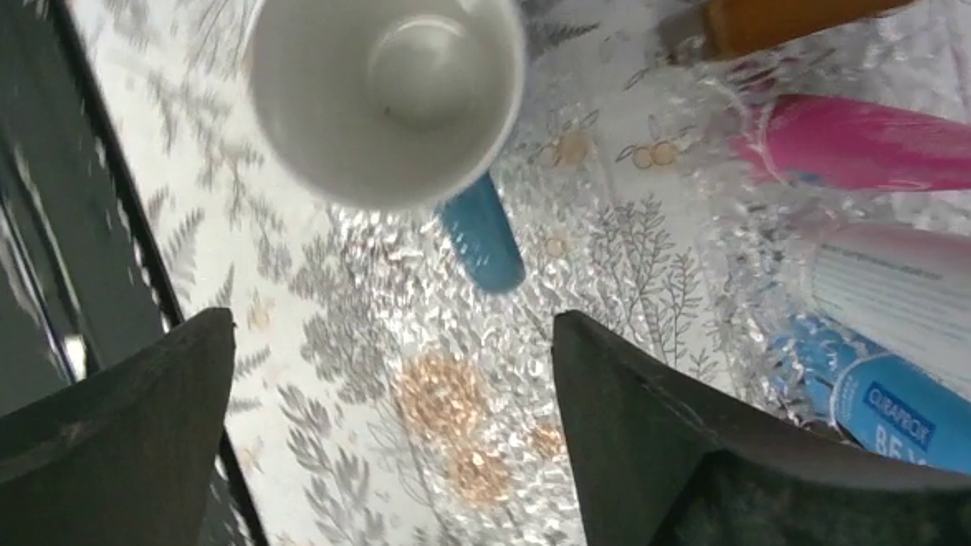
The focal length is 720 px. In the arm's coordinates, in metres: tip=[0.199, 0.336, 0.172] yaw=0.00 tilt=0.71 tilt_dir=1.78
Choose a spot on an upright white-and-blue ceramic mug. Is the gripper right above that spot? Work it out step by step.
Upright white-and-blue ceramic mug: at (386, 62)
Spot straight below the gripper: (463, 209)
Gap right in the picture ≈ -0.033 m
Gap up in the picture ≈ 0.063 m
Picture right, in the arm's axes = (cos(yaw), sin(yaw)) = (cos(0.00), sin(0.00)) = (1.000, 0.000)
Picture up, in the arm's axes = (-sin(yaw), cos(yaw)) = (0.000, 1.000)
Move = gap right × picture right + gap up × picture up = -0.033 × (1.000, 0.000) + 0.063 × (0.000, 1.000) = (-0.033, 0.063) m
New position = tip + move = (0.199, 0.336) + (-0.033, 0.063) = (0.166, 0.399) m
Length of the move = √((-0.033)² + 0.063²) = 0.071 m
Lined up (within 0.02 m)? 0.071 ≥ 0.02, so no
